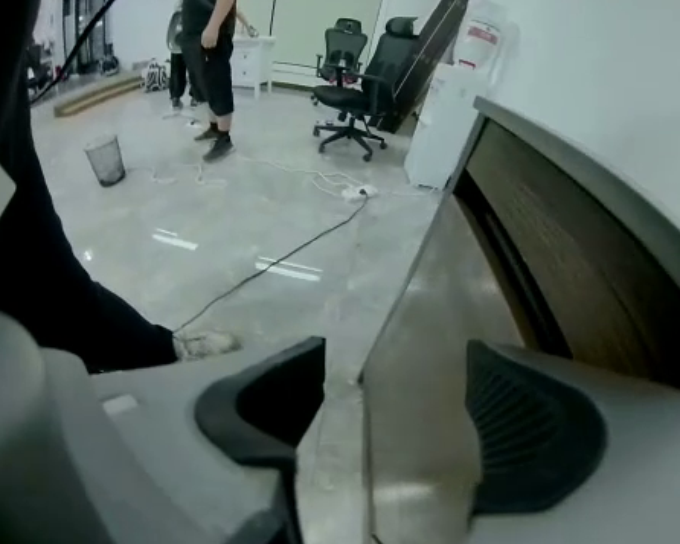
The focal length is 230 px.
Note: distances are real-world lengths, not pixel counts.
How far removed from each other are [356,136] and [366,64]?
7.027ft

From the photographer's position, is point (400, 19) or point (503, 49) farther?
point (400, 19)

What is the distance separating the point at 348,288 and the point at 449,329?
0.741m

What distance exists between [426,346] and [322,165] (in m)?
1.517

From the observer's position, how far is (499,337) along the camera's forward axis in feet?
0.381

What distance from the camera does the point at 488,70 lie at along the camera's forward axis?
81.9 centimetres

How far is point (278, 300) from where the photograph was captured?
853 millimetres

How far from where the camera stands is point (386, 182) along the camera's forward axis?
1465 mm

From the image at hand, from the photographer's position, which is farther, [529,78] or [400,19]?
[400,19]

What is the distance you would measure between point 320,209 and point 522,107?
1.134 m

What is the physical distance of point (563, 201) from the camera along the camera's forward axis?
0.232ft

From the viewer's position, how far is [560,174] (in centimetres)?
7.1

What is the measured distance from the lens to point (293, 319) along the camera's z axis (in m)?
0.820

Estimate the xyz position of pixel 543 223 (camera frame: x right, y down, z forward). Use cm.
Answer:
(10.0, -2.0, 8.4)

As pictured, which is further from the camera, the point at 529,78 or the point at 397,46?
the point at 397,46

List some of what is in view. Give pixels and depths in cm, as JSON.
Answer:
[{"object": "cabinet door", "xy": [427, 294], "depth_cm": 24.3}]

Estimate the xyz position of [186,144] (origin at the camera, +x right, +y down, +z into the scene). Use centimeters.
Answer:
(-119.3, -87.7, 144.5)

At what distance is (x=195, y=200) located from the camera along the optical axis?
1.108 meters
